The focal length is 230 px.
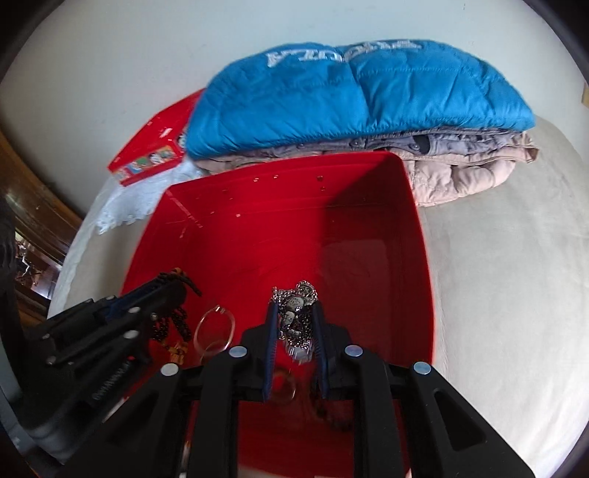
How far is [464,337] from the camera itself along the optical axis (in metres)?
0.134

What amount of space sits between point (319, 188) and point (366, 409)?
0.194 m

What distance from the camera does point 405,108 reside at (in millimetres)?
169

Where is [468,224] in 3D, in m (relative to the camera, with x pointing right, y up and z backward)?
(0.174, 0.026, -0.176)

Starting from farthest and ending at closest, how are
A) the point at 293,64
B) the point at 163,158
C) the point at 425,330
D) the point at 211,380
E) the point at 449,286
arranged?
the point at 163,158 > the point at 293,64 > the point at 449,286 > the point at 425,330 > the point at 211,380

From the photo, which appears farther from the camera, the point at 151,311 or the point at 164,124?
the point at 164,124

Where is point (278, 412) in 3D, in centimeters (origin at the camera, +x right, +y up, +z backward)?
(-1.3, -13.2, -14.9)

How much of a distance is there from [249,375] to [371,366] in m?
0.043

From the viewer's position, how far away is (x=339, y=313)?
178 millimetres

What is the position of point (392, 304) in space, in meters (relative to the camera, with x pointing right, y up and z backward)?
(0.080, -0.044, -0.167)

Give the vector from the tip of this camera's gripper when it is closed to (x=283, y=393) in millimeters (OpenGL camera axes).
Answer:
(-9, -79, -26)

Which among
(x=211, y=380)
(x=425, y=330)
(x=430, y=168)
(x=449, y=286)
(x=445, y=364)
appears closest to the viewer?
(x=211, y=380)

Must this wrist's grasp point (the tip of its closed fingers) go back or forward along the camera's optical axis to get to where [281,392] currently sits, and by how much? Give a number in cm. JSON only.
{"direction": "forward", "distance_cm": 2.7}

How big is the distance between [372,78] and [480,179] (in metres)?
0.156

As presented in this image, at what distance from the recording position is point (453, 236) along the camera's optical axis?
0.176 metres

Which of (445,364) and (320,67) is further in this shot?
(320,67)

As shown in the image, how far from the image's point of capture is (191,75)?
387 millimetres

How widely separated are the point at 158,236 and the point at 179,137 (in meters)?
0.214

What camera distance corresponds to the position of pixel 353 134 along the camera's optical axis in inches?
8.11

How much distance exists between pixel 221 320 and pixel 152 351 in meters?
0.098

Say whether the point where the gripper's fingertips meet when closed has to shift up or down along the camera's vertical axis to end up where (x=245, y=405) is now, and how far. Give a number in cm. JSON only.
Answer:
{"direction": "down", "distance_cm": 9.6}

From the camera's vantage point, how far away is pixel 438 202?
19.2cm

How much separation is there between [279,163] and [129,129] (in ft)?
2.314

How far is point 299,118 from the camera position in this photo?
0.210 m

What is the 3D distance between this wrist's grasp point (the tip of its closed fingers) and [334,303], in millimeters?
63

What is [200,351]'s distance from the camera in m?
0.191
